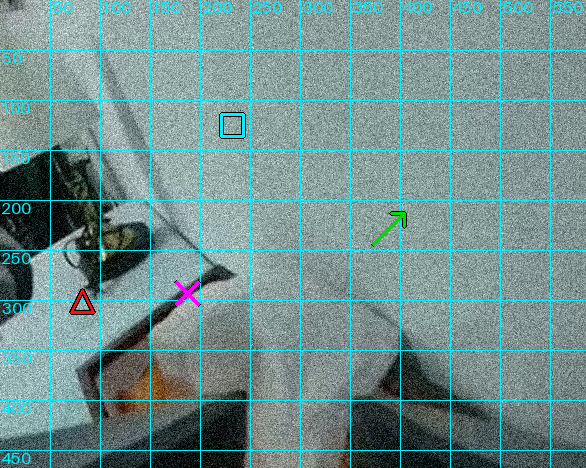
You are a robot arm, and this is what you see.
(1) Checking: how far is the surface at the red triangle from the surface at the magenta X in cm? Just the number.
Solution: 31.2
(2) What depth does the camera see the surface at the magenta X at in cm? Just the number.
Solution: 22.7
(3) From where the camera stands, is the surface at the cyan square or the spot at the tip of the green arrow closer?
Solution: spot at the tip of the green arrow
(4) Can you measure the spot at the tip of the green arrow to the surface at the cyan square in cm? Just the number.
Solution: 11.0
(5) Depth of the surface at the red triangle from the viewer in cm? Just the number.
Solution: 42.7
